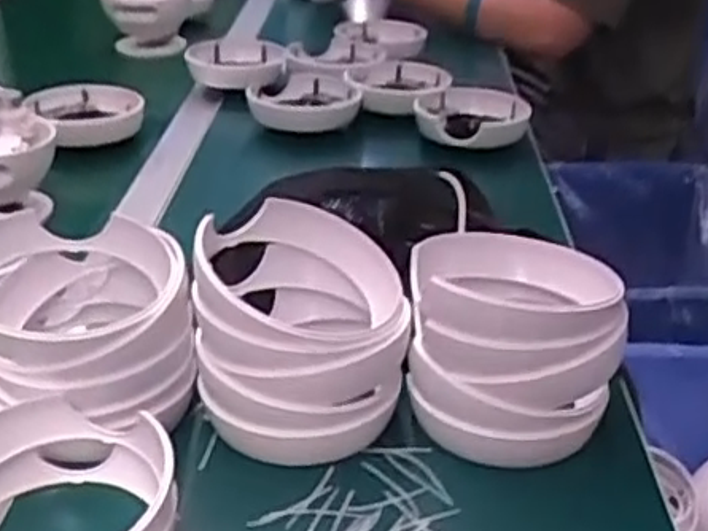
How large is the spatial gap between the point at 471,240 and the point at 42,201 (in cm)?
41.7

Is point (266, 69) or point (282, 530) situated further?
point (266, 69)

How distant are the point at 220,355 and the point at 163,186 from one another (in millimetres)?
676

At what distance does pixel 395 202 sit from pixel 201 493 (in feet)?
0.97

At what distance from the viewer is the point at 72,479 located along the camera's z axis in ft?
1.63

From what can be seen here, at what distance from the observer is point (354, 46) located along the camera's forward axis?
3.994ft

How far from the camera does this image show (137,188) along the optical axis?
1.13 metres

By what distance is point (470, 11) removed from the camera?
1.66 m

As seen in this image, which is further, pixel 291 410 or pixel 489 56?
pixel 489 56

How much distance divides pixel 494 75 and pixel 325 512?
1097 millimetres

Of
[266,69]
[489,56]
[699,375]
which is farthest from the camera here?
[489,56]

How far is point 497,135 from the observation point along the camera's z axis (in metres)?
0.97

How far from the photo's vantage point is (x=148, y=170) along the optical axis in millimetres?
1122

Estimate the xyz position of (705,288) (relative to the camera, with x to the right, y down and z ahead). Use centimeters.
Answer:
(41.7, 2.7, 110.1)

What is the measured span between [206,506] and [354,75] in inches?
27.73

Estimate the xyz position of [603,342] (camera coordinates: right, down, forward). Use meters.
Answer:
(0.133, 0.041, 0.495)

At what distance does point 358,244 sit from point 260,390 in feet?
0.39

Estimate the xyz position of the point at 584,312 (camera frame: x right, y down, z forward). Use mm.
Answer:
(120, 24, 482)

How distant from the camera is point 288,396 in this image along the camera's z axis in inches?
19.21

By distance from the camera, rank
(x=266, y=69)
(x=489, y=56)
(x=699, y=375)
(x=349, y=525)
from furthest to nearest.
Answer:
(x=489, y=56)
(x=266, y=69)
(x=699, y=375)
(x=349, y=525)

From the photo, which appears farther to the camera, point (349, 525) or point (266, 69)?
point (266, 69)

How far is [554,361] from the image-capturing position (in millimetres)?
482

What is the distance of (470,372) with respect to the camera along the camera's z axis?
493mm
